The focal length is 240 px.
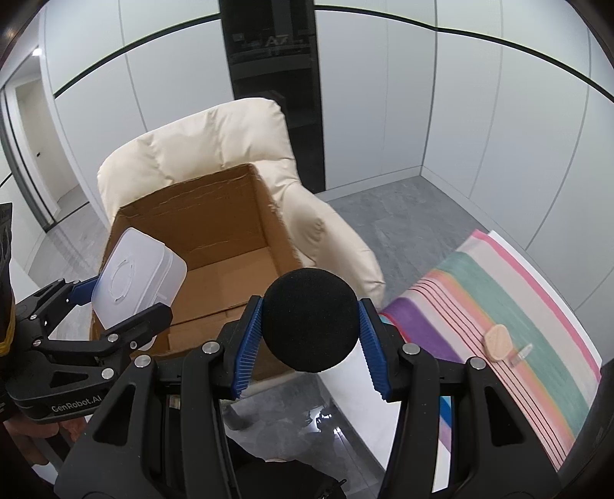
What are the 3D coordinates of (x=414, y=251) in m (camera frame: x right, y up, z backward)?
(0.503, -0.047, -1.035)

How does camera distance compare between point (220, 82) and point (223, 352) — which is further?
point (220, 82)

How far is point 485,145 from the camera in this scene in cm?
90.0

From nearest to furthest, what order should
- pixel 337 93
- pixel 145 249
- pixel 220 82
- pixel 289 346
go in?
pixel 289 346 < pixel 145 249 < pixel 220 82 < pixel 337 93

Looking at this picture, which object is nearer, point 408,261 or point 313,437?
point 313,437

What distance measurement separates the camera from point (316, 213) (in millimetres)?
444

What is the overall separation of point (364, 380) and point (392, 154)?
4.245 feet

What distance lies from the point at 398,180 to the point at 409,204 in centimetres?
25.3

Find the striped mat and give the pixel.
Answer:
[517,308]

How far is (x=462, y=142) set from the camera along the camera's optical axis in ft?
3.43

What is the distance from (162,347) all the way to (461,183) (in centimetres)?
154.5

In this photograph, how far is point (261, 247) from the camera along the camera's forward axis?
53.7 cm

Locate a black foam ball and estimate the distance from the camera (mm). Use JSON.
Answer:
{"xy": [311, 321], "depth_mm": 108}

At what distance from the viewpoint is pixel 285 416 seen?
1.985 ft

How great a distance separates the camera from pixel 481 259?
0.42 m

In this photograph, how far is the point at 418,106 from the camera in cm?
110.2

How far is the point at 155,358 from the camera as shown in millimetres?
168

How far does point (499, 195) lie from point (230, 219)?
50.26 inches

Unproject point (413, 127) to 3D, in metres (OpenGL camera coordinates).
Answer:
(0.629, 0.684, -1.196)
